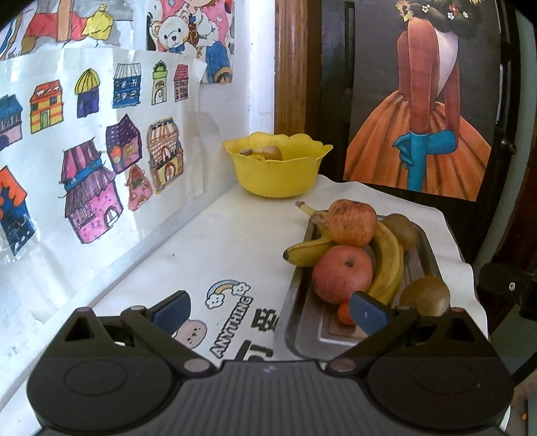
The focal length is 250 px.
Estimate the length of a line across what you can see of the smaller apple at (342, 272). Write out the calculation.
Real size ≈ 7.3 cm
Edges: (312, 287), (370, 259)
Apparent size = √((370 - 312)² + (287 - 259)²) = 64 px
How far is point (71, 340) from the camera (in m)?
0.062
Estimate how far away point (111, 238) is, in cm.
26.6
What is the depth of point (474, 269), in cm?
90.4
